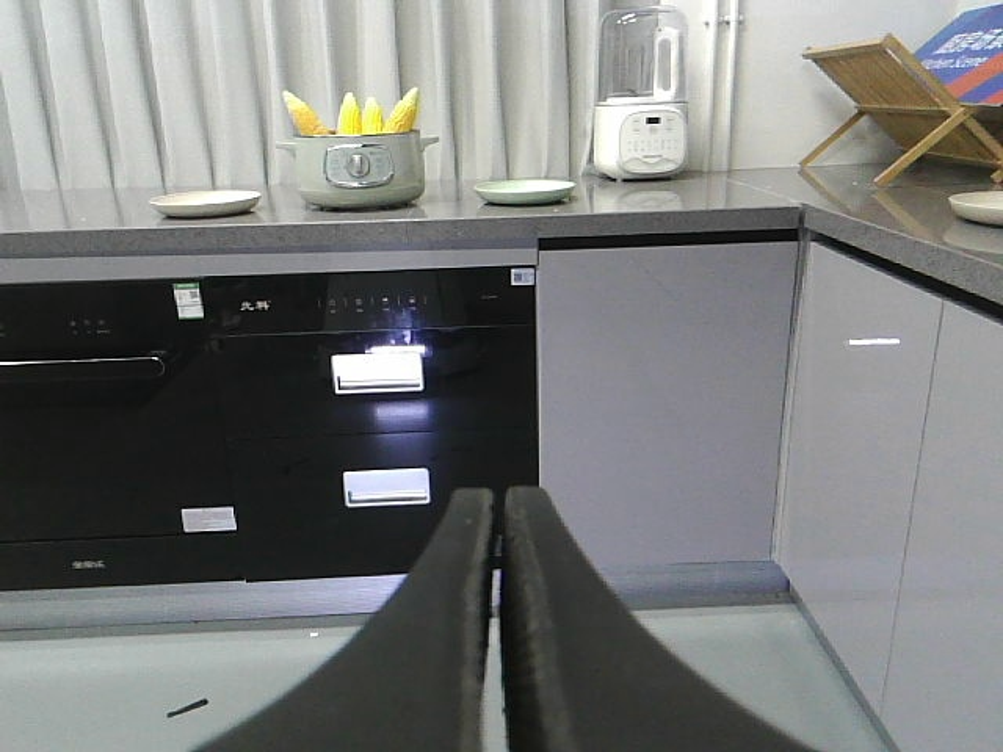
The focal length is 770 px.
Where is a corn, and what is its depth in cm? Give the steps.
Location: (405, 110)
Edges: (394, 132), (418, 91)
Size in the image = sqrt((418 - 394)**2 + (132 - 91)**2) = 48 px
Actual size ~ 8.5 cm
Depth = focal length * actual size / size in the image = 770 * 8.5 / 48 = 136.4 cm
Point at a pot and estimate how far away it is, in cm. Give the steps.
Location: (342, 171)
Edges: (357, 135), (360, 207)
Size in the image = sqrt((360 - 357)**2 + (207 - 135)**2) = 72 px
Actual size ~ 12.5 cm
Depth = focal length * actual size / size in the image = 770 * 12.5 / 72 = 133.7 cm
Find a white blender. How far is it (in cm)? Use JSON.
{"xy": [638, 129], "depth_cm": 169.1}
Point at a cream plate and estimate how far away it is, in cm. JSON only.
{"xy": [196, 202], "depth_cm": 139.1}
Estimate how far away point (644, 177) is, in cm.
175.5
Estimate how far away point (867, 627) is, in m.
1.18
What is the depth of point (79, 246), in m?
1.32
